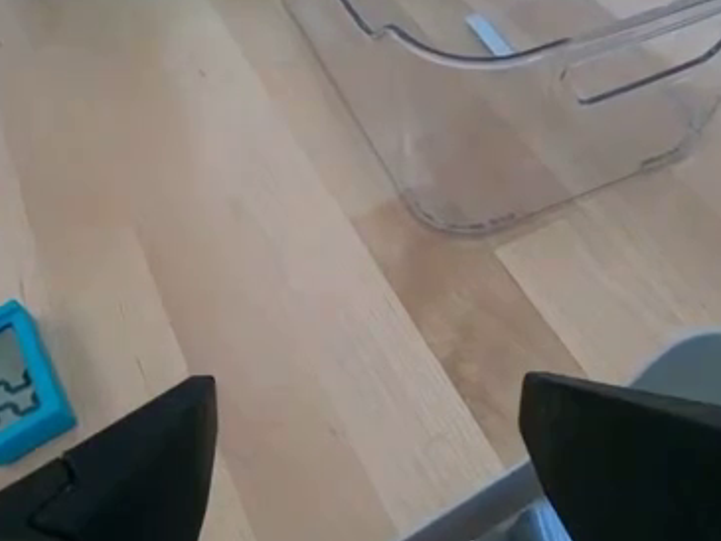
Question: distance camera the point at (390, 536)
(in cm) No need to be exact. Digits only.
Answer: 23

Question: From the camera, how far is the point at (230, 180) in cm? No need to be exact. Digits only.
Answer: 32

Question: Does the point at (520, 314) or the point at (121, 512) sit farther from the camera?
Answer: point at (520, 314)

